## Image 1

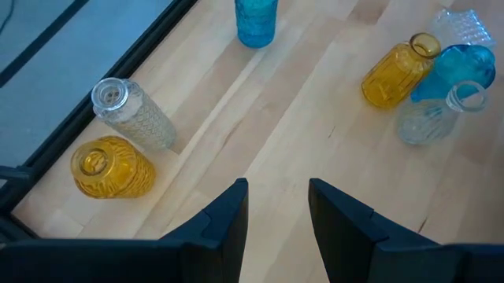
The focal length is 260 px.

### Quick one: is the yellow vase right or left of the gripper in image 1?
right

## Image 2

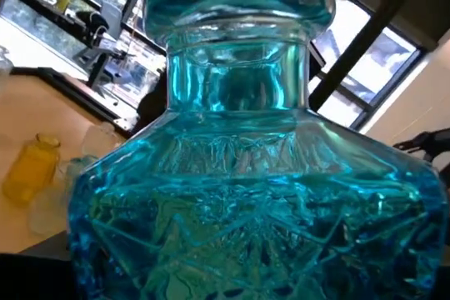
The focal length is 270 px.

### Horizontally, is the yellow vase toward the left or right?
left

